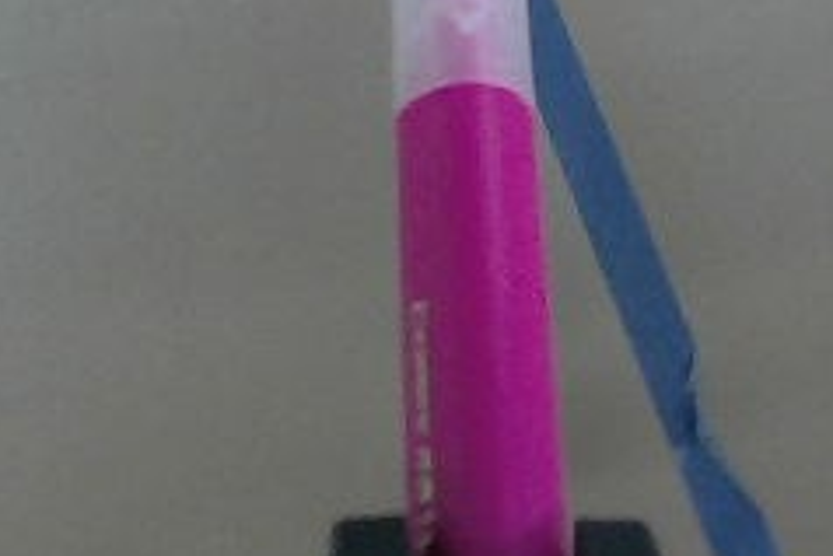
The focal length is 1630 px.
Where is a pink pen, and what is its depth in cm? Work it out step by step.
Position in the image: (474, 361)
Opposite edges: (404, 358), (558, 349)
Apparent size = sqrt((558 - 404)**2 + (358 - 349)**2) = 154 px
True size ~ 1.5 cm
Distance = focal length * true size / apparent size = 1630 * 1.5 / 154 = 15.9 cm
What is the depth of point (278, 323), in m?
0.249
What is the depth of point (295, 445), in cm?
24.1
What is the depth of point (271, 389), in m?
0.244
